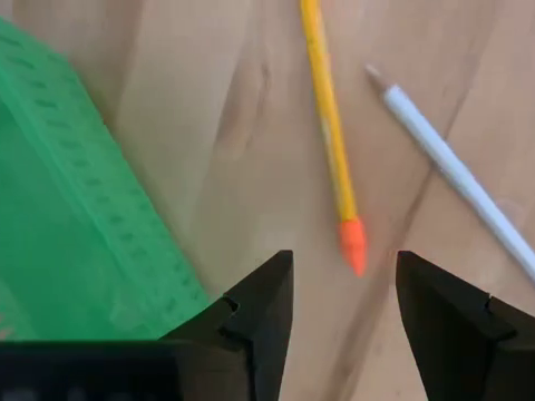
Would shifting the orange pencil seen at (x=329, y=134) to the right, in the camera's view, reduce its clearance from the white pencil seen at (x=474, y=201)? Yes.
If the orange pencil seen at (x=329, y=134) were shoved sideways into the white pencil seen at (x=474, y=201), which side of the orange pencil seen at (x=329, y=134) would take the hit, left or right, as the camera sees it? Right.
Suppose the image is rotated 180 degrees. Which of the white pencil seen at (x=474, y=201) or the orange pencil seen at (x=329, y=134) would end up nearer the top edge? The white pencil.
